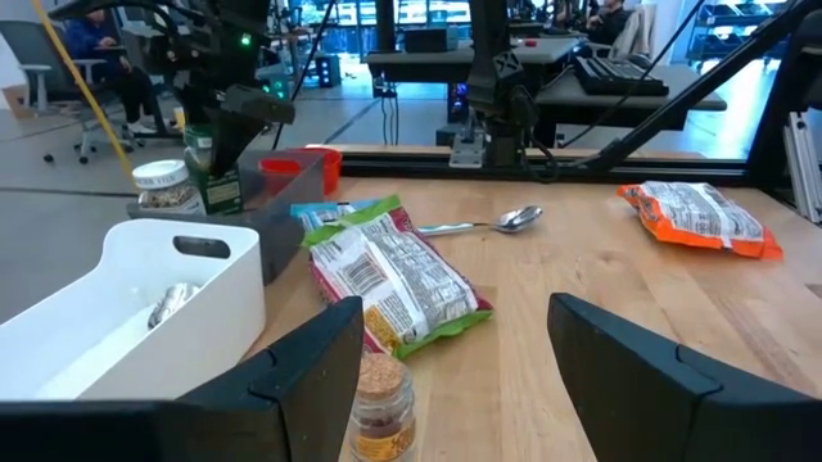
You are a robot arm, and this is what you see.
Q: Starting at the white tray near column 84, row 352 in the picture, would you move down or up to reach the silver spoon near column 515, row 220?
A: Up.
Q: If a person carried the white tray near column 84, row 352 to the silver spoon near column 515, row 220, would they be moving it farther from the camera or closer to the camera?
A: Farther.
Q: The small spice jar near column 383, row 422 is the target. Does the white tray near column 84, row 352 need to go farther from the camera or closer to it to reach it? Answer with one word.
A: Closer.
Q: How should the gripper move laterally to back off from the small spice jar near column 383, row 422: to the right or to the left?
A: Right.
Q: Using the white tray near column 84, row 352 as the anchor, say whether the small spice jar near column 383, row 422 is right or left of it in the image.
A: Right.
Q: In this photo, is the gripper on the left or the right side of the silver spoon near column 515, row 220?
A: Left.
